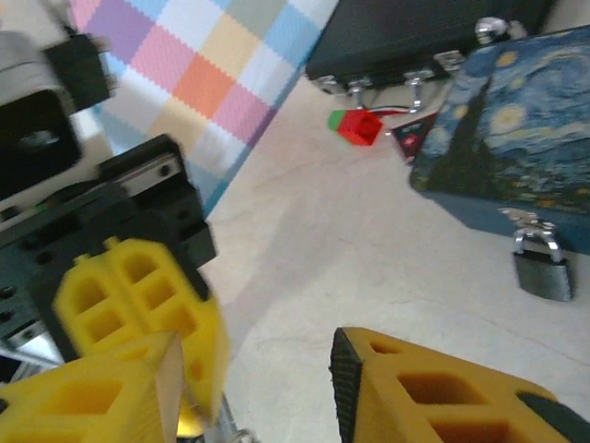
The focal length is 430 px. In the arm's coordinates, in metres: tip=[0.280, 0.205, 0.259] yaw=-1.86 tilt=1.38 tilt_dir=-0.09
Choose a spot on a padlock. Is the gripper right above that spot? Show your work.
Padlock: pixel (545, 276)
Spot straight below the gripper: below the image
Gap right in the image ≈ 0.025 m
Gap up in the image ≈ 0.117 m
Image right, in the arm's axes = (cos(yaw), sin(yaw)) = (cos(-1.86), sin(-1.86)) = (-0.285, -0.958)
Image up, in the arm's axes = (-sin(yaw), cos(yaw)) = (0.958, -0.285)
Move = gap right * image right + gap up * image up = 0.025 * (-0.285, -0.958) + 0.117 * (0.958, -0.285) = (0.105, -0.057) m
Target = tip + move = (0.280, 0.205) + (0.105, -0.057) = (0.385, 0.148) m
Length of the move = sqrt(0.105^2 + (-0.057)^2) = 0.119 m
Lined up (within 0.02 m)? 0.119 >= 0.02, so no
